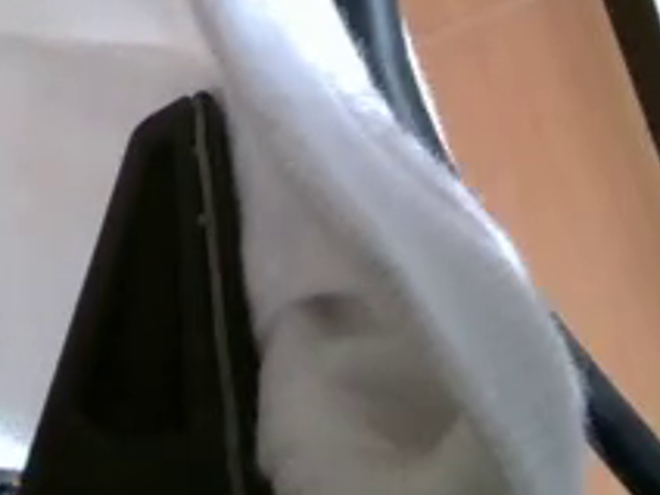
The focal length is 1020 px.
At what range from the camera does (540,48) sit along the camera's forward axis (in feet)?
5.19

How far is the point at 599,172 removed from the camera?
1.63 meters

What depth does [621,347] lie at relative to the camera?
163.3cm

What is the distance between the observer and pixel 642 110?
1674mm

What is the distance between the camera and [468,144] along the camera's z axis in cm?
151.3

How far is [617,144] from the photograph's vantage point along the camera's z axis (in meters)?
1.65

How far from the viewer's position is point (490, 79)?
5.039 feet
